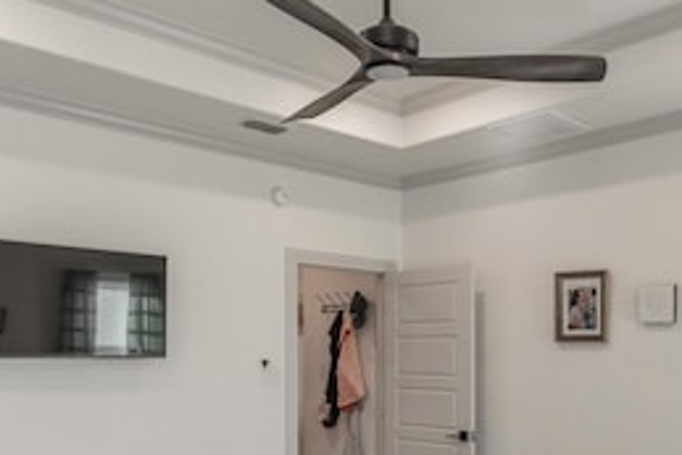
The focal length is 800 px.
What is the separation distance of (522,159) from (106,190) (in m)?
2.43

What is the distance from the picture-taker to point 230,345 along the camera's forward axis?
4672 mm

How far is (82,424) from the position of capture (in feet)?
13.3

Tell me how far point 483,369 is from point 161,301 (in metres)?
2.06

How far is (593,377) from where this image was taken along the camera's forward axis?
14.4 feet

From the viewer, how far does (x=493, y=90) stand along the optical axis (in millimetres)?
4403

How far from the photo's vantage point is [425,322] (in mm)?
5190

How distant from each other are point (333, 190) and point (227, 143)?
845 mm

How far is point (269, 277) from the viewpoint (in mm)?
4908

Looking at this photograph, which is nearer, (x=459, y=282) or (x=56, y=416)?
(x=56, y=416)

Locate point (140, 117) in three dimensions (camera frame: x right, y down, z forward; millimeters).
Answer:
(-1033, -553, 4404)

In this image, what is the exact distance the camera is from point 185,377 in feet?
14.7

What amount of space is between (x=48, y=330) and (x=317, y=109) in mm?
1735

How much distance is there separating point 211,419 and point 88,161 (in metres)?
1.54

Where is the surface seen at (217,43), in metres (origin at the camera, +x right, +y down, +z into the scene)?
(-0.58, -0.86, 4.08)

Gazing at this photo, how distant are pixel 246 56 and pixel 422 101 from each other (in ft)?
3.69

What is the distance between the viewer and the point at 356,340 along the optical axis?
5978 mm

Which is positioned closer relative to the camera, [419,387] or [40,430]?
[40,430]

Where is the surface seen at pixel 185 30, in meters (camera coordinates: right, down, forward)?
(-0.71, -0.89, 3.95)

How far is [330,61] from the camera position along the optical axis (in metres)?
4.30

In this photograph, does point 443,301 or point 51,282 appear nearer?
point 51,282
